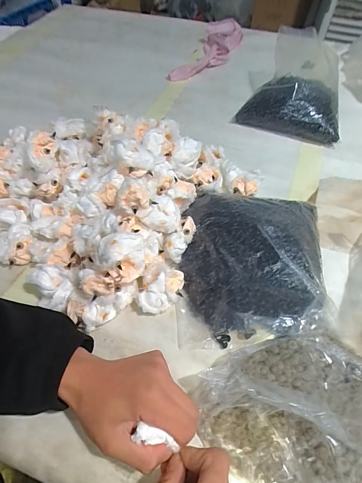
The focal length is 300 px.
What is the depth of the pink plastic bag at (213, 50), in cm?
76.2
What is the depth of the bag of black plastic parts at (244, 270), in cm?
38.8
